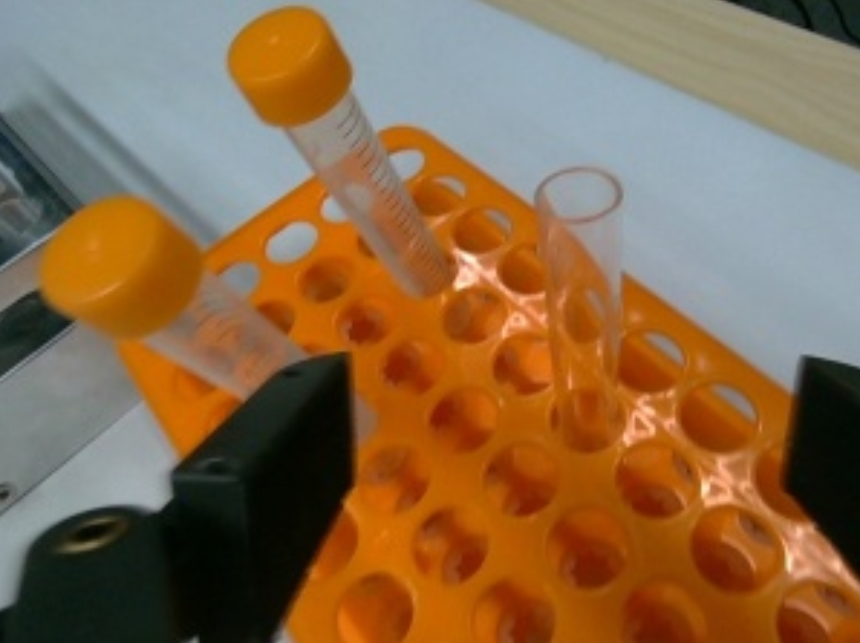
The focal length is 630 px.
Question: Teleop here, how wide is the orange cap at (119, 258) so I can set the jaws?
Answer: 0.02m

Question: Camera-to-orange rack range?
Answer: 0.14m

